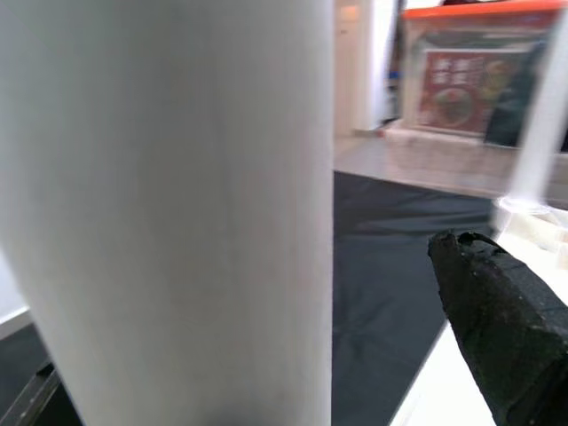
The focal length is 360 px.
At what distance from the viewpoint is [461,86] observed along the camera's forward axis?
0.808m

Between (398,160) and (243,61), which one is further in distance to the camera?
(398,160)

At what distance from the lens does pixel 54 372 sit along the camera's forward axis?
0.065 meters

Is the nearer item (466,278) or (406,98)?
(466,278)

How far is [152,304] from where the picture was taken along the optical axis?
0.166 feet

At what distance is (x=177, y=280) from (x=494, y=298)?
5.9cm

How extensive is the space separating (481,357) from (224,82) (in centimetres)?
7.0

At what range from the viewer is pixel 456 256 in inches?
3.26

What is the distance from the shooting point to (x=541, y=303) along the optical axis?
6.5cm

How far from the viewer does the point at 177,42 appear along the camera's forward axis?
39 mm

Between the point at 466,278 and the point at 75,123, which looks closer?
the point at 75,123

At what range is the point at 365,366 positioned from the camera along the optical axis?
0.285 metres

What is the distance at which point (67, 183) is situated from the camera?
43 mm

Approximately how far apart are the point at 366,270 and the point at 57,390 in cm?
36.5

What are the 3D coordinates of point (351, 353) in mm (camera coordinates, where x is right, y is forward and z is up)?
(58, 297, -122)

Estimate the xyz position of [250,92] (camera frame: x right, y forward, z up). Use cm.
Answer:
(-0.4, 4.4, 1.4)

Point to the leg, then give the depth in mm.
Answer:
(177, 213), 46 mm
